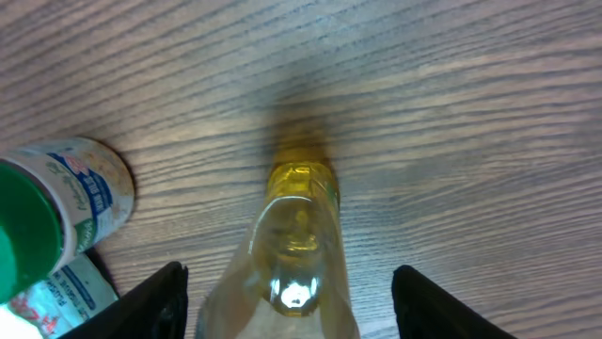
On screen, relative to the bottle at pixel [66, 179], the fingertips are lower.
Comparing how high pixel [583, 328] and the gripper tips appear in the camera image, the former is lower.
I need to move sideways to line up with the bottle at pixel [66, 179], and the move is 11.7 centimeters to the left.
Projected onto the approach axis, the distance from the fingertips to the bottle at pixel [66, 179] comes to 6.3 centimeters.
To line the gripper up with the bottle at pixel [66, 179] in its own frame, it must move 0.3 centimeters up.
